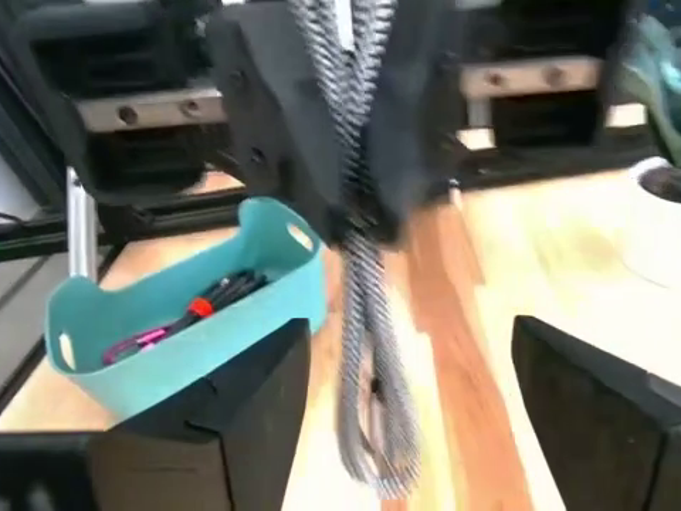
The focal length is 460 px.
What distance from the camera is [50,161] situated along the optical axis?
99.08 inches

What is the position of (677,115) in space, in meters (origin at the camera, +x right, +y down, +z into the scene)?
(0.226, -0.094, 0.291)

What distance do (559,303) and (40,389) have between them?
0.443 m

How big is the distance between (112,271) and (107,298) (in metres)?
0.112

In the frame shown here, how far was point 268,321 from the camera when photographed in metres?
0.343

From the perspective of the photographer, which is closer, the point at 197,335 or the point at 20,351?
the point at 197,335

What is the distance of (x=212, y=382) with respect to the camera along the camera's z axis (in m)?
0.073

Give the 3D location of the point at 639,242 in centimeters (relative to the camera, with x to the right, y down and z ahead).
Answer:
(24.4, -1.1, 35.7)

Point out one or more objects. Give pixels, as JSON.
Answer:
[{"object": "maroon cable", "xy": [145, 341]}, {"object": "black-and-red cable", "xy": [216, 295]}]

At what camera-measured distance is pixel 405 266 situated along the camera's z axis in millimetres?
444

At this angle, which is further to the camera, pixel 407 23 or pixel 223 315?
pixel 223 315

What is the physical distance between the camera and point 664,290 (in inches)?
13.69

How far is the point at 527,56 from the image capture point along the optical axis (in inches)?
5.28

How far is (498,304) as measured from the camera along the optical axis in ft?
1.229

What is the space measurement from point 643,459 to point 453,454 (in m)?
0.242

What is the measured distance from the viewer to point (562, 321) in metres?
0.346

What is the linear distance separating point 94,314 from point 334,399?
0.247 m

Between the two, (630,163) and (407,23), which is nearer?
(407,23)
